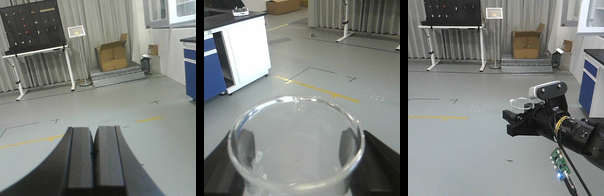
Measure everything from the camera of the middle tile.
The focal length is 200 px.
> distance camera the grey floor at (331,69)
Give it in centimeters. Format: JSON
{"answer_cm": 271.0}
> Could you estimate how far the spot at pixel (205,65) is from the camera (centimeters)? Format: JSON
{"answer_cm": 191.3}
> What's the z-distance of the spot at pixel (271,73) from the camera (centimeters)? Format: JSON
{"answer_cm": 270.4}
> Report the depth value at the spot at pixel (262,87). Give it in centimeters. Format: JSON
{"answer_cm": 237.4}
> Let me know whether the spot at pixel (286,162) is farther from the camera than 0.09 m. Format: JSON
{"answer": true}
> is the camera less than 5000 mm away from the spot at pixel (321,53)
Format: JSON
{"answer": true}
